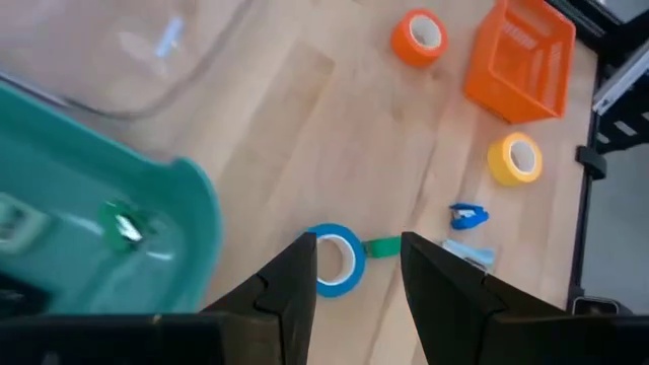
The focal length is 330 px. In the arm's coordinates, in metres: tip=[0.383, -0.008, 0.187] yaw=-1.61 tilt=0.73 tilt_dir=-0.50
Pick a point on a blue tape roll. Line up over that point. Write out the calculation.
Blue tape roll: at (336, 261)
Where the gripper would land: (258, 266)
Error right in the picture ~ 0.066 m
Error up in the picture ~ 0.006 m
Picture right, in the arm's axes = (cos(yaw), sin(yaw)) = (cos(-1.61), sin(-1.61)) = (-0.039, -0.999)
Picture up, in the arm's axes = (-sin(yaw), cos(yaw)) = (0.999, -0.039)
Move = error right * picture right + error up * picture up = 0.066 * (-0.039, -0.999) + 0.006 * (0.999, -0.039) = (0.003, -0.066) m
Target = tip + move = (0.383, -0.008) + (0.003, -0.066) = (0.386, -0.074) m
Distance to move = sqrt(0.003**2 + (-0.066)**2) = 0.066 m
Lined up to begin with (within 0.02 m)? 0.066 >= 0.02, so no
